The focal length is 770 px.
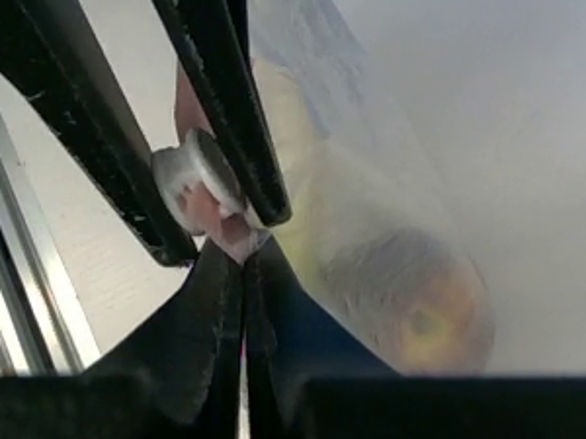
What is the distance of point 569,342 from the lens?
1.509ft

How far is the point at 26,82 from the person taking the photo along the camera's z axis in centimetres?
10.1

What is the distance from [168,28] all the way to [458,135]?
1.349 ft

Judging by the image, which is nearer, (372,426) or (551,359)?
(372,426)

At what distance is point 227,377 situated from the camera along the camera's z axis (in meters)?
0.082

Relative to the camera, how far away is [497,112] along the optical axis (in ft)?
1.624

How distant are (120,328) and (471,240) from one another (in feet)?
0.738

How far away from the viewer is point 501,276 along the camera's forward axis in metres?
0.471

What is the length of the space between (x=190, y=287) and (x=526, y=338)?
38.8 cm

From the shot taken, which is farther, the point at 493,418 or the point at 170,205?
the point at 170,205

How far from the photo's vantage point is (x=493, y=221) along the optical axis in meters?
0.479

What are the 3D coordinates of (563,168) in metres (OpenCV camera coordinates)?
(0.168, -0.032, 0.483)

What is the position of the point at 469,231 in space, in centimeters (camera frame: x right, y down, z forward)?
(10.8, 0.6, 47.9)

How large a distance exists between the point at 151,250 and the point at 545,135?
1.346ft

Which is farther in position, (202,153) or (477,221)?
(477,221)

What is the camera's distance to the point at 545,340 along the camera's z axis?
1.514 ft

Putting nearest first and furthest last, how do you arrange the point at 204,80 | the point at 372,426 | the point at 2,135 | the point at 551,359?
the point at 372,426
the point at 204,80
the point at 551,359
the point at 2,135

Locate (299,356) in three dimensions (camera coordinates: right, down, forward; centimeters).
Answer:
(0.1, 1.5, 8.6)

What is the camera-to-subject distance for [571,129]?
48.8 cm

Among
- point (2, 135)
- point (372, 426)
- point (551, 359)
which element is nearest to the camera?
point (372, 426)

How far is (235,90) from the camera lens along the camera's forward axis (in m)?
0.109

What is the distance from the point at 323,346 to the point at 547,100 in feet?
1.460

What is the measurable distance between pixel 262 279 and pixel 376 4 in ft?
1.443
